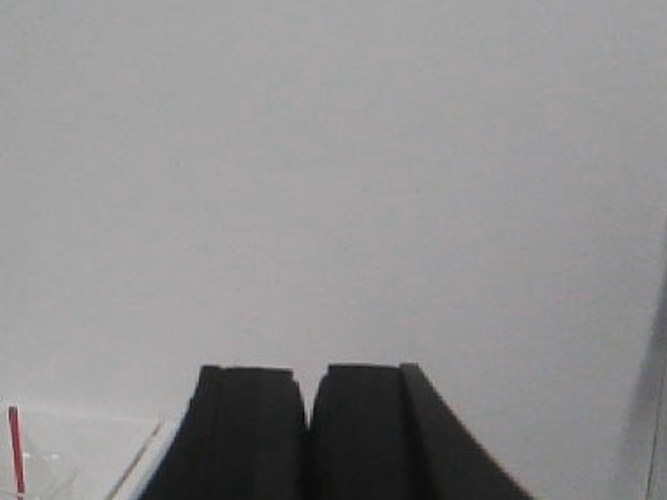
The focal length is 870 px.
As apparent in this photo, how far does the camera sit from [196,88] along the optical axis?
78.2cm

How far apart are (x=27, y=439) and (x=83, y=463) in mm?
62

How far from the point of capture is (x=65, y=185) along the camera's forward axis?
795mm

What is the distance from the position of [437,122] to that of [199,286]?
26.5 cm

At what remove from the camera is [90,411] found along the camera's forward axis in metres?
0.83

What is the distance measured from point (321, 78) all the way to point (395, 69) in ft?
0.22

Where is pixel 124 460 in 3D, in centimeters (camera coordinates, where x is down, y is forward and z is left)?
(18.1, 75.7, 18.0)

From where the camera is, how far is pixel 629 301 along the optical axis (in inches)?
31.32

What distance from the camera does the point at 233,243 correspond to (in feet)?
2.62

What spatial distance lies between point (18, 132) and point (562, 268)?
1.680 feet

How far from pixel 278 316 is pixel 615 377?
31.0 cm

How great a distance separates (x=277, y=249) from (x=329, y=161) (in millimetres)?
95

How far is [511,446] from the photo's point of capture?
0.82 metres

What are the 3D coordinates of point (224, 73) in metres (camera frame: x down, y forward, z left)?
(-0.162, 0.779, 0.099)

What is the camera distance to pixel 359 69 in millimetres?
777

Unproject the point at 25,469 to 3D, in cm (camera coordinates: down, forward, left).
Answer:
(19.8, 79.4, 27.8)

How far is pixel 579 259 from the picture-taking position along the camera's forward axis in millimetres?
792

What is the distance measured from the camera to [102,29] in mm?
777
